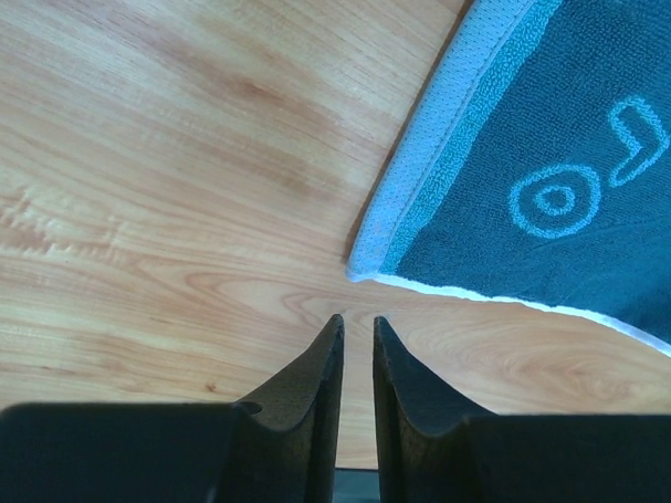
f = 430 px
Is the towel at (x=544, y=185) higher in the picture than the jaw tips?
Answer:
Yes
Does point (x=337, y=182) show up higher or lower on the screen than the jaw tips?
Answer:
Higher
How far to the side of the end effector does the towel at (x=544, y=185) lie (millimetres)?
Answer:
Right: 75 millimetres
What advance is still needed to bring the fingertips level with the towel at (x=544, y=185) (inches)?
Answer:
2.3 inches
